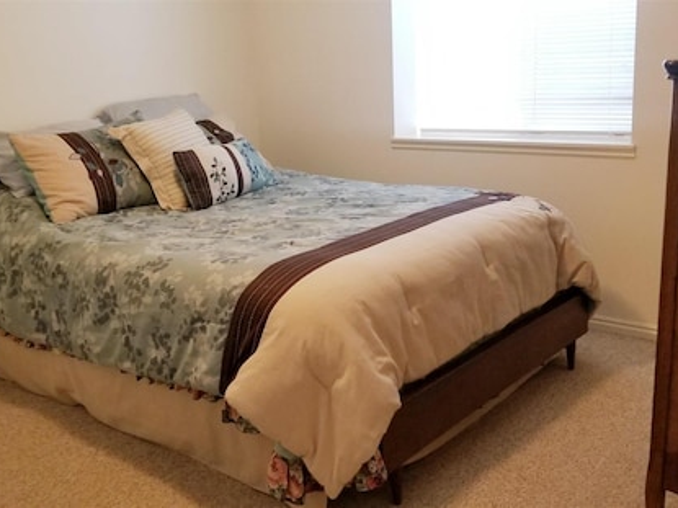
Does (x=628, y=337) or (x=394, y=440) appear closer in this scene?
(x=394, y=440)

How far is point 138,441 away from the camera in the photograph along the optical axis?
2.47 meters

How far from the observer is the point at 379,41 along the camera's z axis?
3702 mm

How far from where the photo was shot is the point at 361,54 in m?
3.79

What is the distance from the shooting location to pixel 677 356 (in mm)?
1681

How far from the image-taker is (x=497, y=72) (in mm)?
3577

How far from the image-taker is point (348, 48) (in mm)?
3827

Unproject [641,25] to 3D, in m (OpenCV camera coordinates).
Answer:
(1.14, -0.87, 2.96)

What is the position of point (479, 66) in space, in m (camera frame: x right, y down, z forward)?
(0.66, -0.88, 3.63)

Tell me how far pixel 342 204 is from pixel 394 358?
1047mm

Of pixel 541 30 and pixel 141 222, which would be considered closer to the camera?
pixel 141 222

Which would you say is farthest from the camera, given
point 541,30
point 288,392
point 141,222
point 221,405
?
point 541,30

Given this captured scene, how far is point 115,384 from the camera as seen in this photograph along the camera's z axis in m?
2.46

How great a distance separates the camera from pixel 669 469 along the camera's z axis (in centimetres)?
175

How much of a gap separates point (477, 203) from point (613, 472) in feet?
3.27

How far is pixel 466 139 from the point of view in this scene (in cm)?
357

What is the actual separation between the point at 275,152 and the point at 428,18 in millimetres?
1124

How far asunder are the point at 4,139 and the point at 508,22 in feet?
7.24

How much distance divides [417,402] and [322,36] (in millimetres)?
2401

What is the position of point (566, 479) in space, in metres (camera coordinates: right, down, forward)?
(0.63, 0.63, 2.17)

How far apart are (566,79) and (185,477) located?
7.53ft

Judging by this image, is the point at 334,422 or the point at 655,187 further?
the point at 655,187

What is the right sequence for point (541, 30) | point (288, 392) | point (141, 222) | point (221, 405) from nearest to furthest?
point (288, 392) → point (221, 405) → point (141, 222) → point (541, 30)
